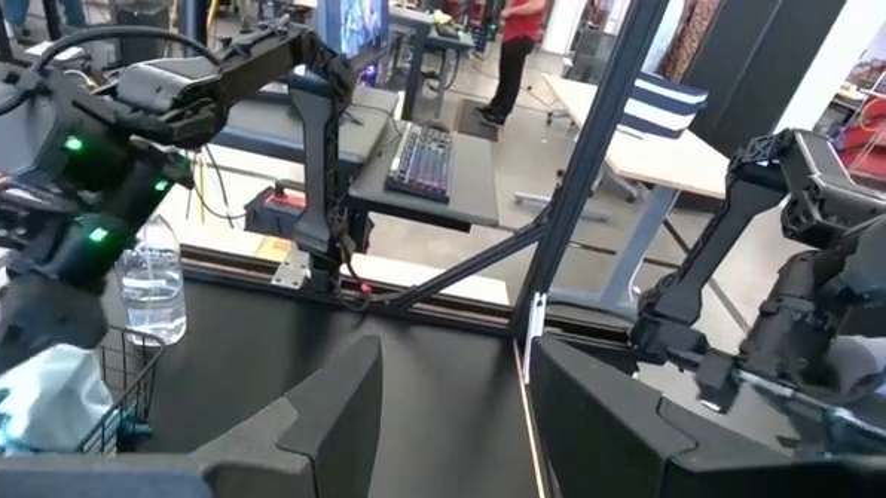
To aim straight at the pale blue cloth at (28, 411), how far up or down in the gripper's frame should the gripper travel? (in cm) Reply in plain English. Estimate: 18 centimeters down.
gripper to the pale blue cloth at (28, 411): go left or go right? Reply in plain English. The answer is left.
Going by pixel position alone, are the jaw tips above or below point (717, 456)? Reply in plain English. In the shot, the jaw tips are above point (717, 456).
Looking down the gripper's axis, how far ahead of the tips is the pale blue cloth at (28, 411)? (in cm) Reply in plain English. 23 centimeters forward.
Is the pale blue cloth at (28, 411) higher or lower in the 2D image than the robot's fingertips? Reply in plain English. The pale blue cloth at (28, 411) is lower in the 2D image.
